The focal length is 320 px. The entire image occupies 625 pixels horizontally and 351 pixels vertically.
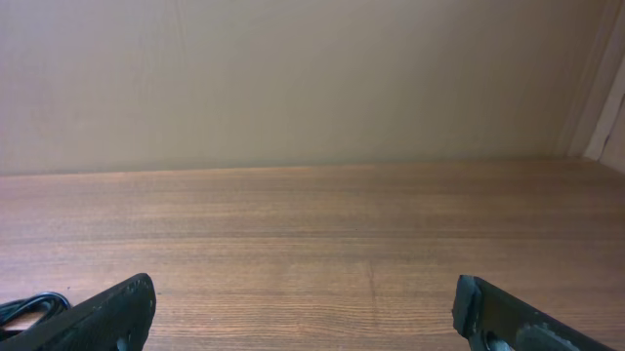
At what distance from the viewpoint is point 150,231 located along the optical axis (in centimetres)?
44.7

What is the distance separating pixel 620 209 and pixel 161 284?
0.623 metres

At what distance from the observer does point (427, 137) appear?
0.629 meters

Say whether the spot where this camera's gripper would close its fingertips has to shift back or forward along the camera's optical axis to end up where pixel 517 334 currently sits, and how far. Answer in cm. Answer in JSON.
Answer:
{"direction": "back", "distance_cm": 2.5}

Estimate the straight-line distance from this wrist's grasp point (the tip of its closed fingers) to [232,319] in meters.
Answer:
0.249

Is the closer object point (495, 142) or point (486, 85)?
point (486, 85)

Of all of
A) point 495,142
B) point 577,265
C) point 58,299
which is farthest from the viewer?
point 495,142

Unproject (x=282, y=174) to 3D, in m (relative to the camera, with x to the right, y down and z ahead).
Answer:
(-0.050, -0.002, 0.602)

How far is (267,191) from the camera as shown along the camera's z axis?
0.543 meters

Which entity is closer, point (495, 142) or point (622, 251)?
point (622, 251)

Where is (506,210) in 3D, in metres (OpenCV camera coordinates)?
(0.288, 0.052, 0.459)

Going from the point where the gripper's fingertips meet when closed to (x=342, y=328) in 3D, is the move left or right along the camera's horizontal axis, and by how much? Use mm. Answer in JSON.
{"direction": "right", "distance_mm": 31}

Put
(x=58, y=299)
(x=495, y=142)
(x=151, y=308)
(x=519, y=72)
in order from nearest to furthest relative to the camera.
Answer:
(x=151, y=308), (x=58, y=299), (x=519, y=72), (x=495, y=142)

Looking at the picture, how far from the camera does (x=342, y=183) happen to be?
55.8cm

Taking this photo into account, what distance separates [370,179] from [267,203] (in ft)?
0.623

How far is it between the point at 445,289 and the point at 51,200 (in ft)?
2.082

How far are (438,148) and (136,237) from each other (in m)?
0.558

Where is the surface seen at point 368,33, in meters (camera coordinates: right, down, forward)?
(0.103, -0.245, 0.547)

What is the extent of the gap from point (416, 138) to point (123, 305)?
2.028 ft

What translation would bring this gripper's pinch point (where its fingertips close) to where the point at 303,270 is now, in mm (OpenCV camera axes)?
(-7, 76, 270)

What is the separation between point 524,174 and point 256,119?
0.501 metres

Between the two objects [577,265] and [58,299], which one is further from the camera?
[577,265]

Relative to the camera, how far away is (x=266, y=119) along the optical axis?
0.612 meters

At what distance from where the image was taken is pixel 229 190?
55.2 cm

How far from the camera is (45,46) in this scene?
55.5cm

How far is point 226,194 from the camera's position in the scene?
21.18 inches

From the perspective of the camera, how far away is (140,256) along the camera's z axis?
0.397 metres
